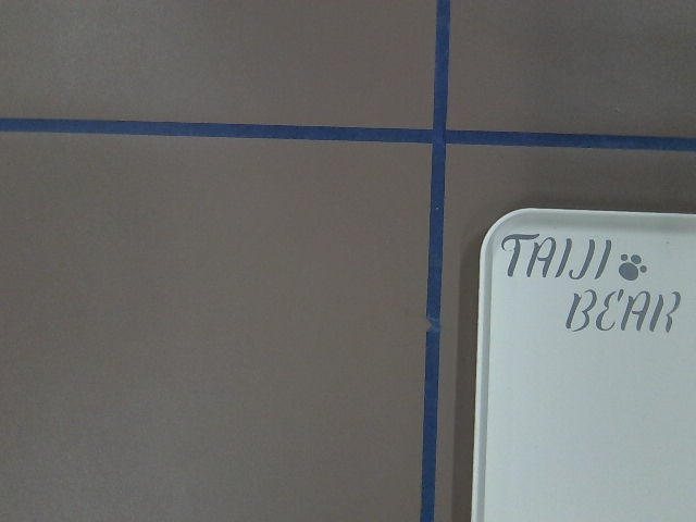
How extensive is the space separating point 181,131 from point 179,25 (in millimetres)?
77

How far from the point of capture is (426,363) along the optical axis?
366mm

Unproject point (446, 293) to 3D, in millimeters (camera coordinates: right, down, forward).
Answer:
(71, 21, 365)

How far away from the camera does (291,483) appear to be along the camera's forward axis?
36.8 centimetres

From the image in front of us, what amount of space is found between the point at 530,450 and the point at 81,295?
1.131 feet

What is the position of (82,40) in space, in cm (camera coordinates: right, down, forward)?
(-19.6, -16.4, 37.0)

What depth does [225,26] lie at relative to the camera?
1.207ft

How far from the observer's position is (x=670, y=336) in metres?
0.361

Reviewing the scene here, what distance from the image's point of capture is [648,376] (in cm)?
36.1

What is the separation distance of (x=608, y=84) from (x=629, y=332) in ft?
0.586

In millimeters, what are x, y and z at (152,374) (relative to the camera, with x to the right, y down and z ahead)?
(-143, 81, 370)

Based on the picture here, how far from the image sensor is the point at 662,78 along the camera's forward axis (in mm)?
362

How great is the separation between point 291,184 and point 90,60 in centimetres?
17.4

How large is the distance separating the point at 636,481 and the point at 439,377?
159 mm

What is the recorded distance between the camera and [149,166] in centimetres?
36.9

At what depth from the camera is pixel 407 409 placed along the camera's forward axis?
0.366 m

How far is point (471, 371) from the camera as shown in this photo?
36.5cm

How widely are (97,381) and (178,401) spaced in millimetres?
62
